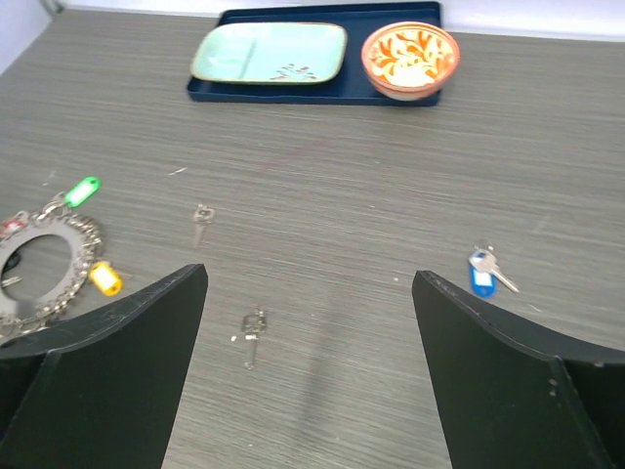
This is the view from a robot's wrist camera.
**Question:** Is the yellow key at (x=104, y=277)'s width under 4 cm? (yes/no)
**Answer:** yes

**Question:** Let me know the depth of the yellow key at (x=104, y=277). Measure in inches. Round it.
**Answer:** 17 in

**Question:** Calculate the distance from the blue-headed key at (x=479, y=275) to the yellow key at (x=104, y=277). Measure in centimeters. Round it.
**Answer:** 40 cm

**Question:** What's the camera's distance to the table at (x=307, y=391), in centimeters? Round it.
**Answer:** 34 cm

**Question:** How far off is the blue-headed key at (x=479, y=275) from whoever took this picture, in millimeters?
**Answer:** 374 mm

